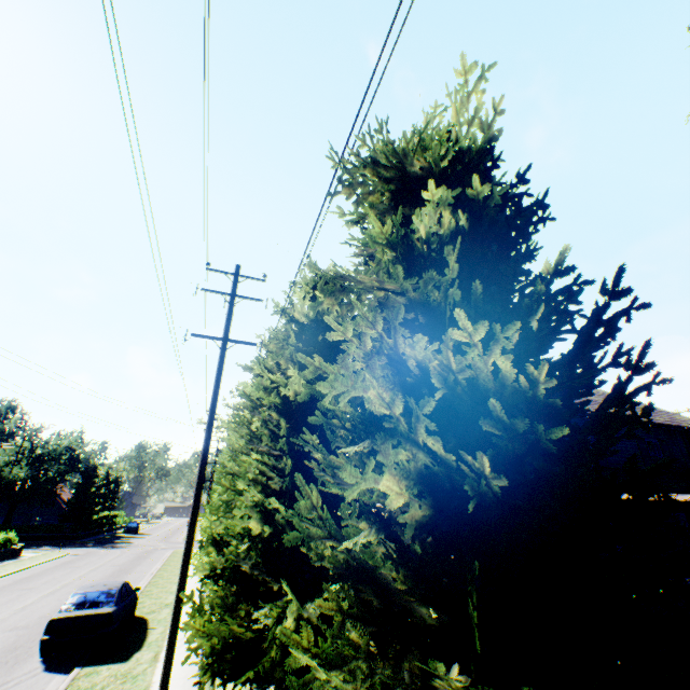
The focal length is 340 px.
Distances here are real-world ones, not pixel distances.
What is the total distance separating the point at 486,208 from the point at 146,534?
232ft

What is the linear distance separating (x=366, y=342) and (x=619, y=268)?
215cm

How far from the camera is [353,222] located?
4711 mm

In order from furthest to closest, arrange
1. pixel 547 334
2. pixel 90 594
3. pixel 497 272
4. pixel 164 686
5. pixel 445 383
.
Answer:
pixel 90 594 > pixel 164 686 > pixel 497 272 > pixel 547 334 > pixel 445 383

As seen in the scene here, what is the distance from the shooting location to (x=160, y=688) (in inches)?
297

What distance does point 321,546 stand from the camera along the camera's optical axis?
2.65m

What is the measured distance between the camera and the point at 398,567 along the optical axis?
7.80ft

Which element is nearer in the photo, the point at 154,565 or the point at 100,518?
the point at 154,565

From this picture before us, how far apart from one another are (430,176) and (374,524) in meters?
3.47

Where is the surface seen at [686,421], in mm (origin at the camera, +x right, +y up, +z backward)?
(20399, -4544, -20625)

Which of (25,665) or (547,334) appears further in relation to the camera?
(25,665)

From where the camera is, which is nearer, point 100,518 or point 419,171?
point 419,171

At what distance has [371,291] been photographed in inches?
147

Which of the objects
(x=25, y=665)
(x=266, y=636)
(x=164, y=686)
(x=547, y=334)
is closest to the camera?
(x=547, y=334)

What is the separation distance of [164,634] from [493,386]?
611 inches

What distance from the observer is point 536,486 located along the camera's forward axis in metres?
2.11

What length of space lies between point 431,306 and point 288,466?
16.3ft

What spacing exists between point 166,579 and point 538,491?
26.1 m

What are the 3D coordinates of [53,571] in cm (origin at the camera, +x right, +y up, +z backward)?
(-1994, -1552, -2359)

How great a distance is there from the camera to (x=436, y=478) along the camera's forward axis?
7.72 ft

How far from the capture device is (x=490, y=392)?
244 centimetres

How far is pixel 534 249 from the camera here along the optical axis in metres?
4.20

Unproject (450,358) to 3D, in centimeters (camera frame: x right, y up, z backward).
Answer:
(66, -8, -217)
